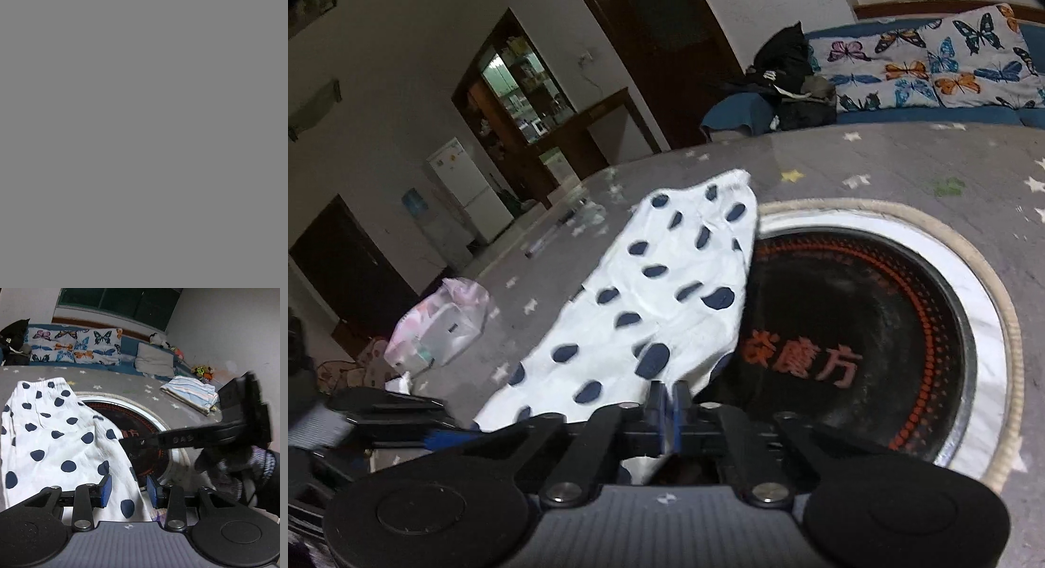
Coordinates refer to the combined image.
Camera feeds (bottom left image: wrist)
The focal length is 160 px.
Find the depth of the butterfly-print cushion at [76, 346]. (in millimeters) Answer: 1524
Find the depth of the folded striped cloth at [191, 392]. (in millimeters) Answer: 601
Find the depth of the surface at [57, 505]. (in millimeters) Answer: 72
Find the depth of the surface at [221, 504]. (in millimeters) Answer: 75
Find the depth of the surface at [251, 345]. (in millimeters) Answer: 1484
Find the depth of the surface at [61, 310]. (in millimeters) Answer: 1706
